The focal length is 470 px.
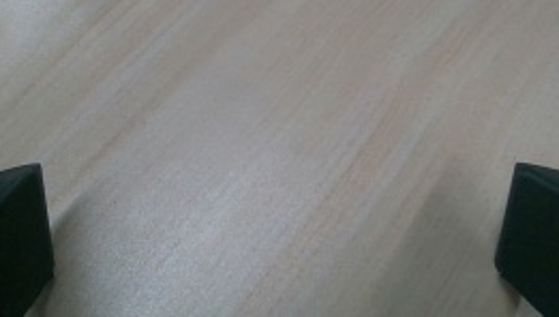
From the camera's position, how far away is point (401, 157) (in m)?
0.143

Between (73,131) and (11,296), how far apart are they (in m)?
0.070

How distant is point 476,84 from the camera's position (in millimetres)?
157

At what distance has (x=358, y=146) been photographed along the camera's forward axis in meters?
0.144

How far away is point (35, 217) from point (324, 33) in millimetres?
112

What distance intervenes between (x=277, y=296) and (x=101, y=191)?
2.27 inches

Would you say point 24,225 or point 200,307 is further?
point 200,307

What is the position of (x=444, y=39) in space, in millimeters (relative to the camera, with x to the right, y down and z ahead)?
(56, -41, 165)

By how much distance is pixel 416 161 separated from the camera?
0.470 ft

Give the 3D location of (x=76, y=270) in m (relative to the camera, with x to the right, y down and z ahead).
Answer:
(-0.052, 0.029, 0.114)

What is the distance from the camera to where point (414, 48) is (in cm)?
16.2

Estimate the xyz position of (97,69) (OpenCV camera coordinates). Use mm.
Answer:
(-60, -29, 147)

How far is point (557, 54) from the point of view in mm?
165

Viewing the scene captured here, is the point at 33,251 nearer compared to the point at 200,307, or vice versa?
the point at 33,251

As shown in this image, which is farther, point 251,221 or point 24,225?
point 251,221

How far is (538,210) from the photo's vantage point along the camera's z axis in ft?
0.288

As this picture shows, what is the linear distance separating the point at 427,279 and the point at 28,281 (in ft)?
0.319

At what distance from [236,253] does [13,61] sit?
9.9cm

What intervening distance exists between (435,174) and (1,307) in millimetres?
116

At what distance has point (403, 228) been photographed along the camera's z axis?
0.439ft

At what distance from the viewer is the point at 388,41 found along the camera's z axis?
0.532ft
